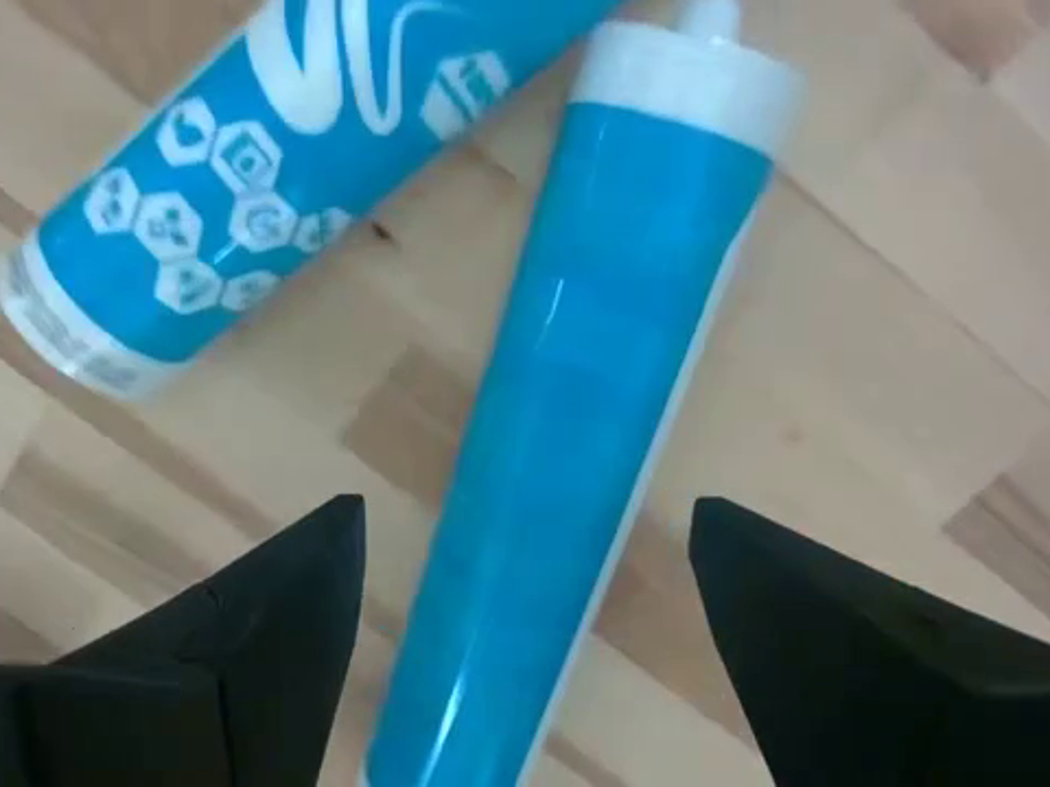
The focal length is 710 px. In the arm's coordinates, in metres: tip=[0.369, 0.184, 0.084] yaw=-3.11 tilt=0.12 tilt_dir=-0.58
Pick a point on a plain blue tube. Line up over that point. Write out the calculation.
Plain blue tube: at (580, 374)
Spot straight below the gripper: (533, 411)
Gap right in the image ≈ 0.010 m
Gap up in the image ≈ 0.010 m
Image right, in the arm's axes = (cos(yaw), sin(yaw)) = (cos(-3.11), sin(-3.11)) = (-1.000, -0.032)
Image up, in the arm's axes = (-sin(yaw), cos(yaw)) = (0.032, -1.000)
Move = gap right × image right + gap up × image up = 0.010 × (-1.000, -0.032) + 0.010 × (0.032, -1.000) = (-0.010, -0.010) m
Target = tip + move = (0.369, 0.184) + (-0.010, -0.010) = (0.359, 0.174) m
Distance to move = √((-0.010)² + (-0.010)²) = 0.014 m
Already lined up (within 0.02 m)? 0.014 < 0.02, so yes
